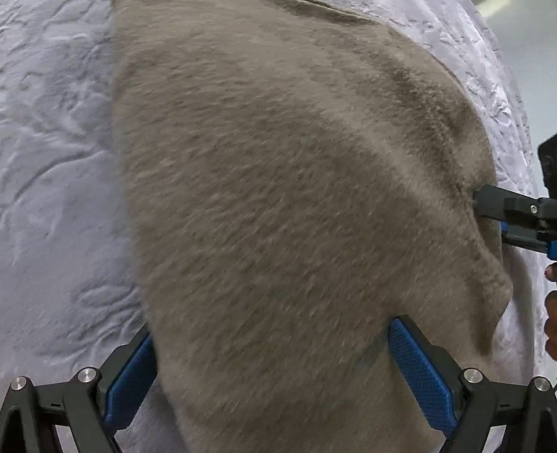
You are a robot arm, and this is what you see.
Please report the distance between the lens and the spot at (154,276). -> 7.1cm
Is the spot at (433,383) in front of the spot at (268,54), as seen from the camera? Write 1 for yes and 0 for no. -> 1
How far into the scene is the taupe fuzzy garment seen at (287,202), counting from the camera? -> 8.1cm
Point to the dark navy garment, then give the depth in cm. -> can't see any dark navy garment
